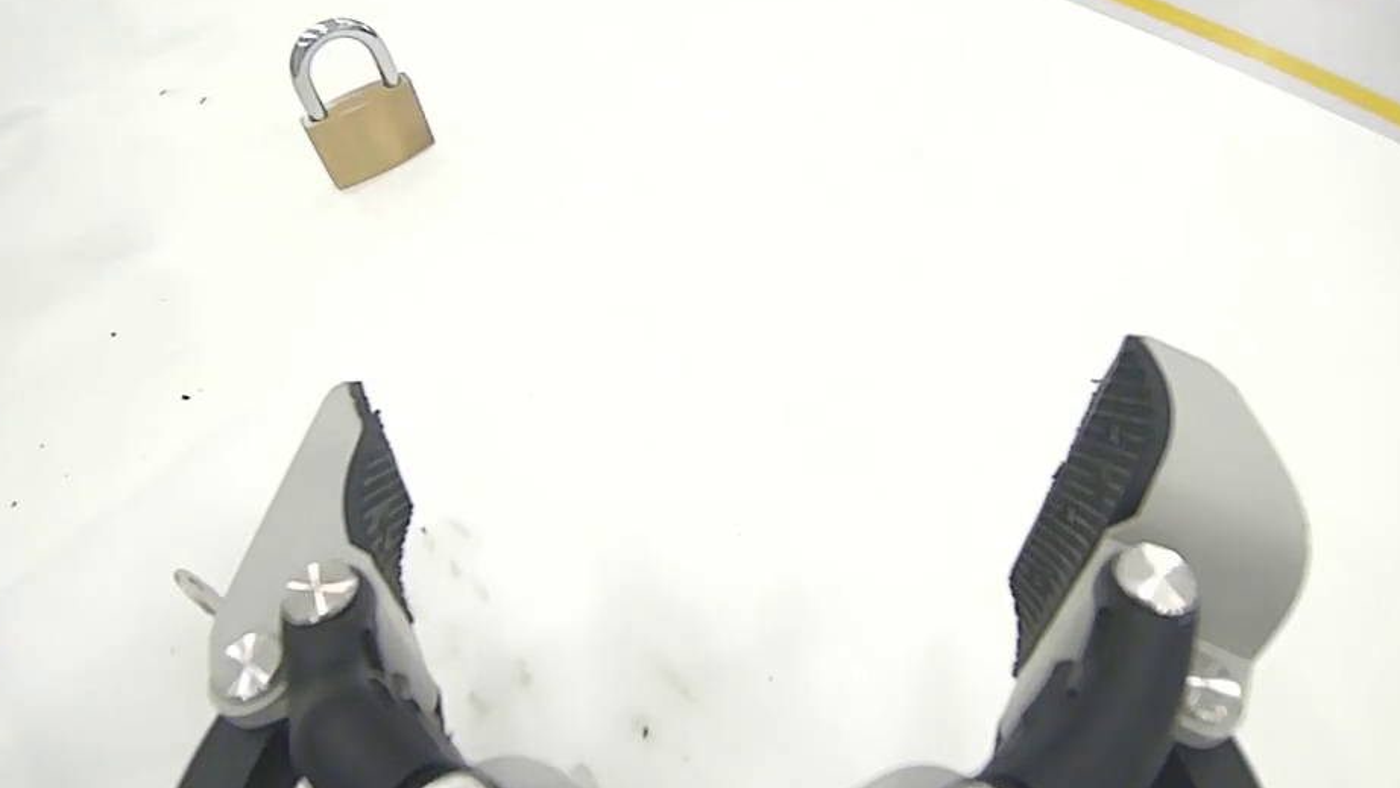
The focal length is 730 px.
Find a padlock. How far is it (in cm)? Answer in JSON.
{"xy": [366, 129], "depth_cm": 28.3}
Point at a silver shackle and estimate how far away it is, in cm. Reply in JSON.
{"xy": [319, 35], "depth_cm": 25.2}
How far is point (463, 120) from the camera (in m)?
0.32
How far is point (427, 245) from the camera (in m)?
0.28
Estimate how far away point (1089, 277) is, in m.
0.27
